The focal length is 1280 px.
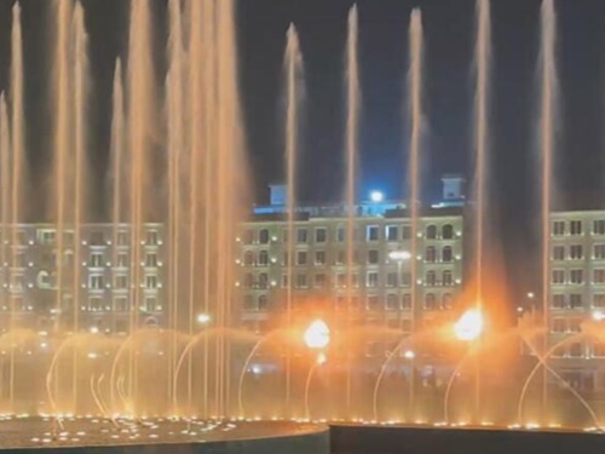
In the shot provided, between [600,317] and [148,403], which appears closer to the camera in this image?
[148,403]

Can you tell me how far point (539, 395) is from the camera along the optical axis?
35.4 meters

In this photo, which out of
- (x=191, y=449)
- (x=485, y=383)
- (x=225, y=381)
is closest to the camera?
(x=191, y=449)

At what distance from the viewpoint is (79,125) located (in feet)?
85.2

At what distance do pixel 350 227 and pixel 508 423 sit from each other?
7.01 meters

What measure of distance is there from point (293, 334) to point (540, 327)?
27.9 metres

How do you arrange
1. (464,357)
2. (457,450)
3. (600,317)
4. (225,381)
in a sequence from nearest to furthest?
(457,450) < (225,381) < (464,357) < (600,317)

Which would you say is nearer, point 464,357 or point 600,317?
point 464,357

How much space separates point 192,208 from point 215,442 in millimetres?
11712

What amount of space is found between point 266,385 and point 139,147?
13.8 meters

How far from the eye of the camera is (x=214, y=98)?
26.2 metres

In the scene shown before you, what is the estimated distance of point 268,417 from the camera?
26.2 metres

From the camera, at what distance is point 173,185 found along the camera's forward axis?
1145 inches

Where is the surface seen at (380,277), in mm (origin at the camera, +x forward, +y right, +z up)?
(79673, 4862, -3166)

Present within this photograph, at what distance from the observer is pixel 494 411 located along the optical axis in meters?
29.2

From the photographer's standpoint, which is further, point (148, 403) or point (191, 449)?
point (148, 403)

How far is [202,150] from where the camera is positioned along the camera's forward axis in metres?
27.4

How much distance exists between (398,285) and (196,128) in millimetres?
52542

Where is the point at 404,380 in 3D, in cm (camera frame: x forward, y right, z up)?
(4205, 337, -506)

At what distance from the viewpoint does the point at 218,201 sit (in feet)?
88.5

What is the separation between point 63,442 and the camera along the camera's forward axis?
15.6m

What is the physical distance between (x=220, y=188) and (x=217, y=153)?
0.76 m

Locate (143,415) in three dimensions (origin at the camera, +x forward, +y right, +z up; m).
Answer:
(24.13, -3.00, -3.56)
